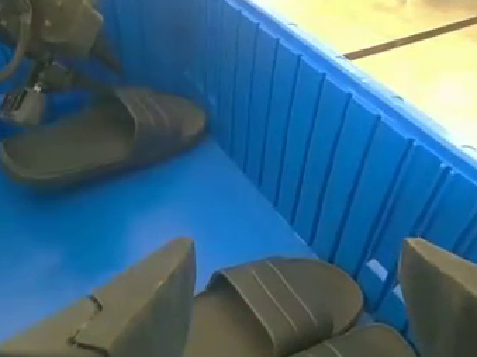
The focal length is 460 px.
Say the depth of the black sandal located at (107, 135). The black sandal located at (107, 135) sits 53 cm from the camera.
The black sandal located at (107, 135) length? Judging from the image, the black sandal located at (107, 135) is about 24 cm long.
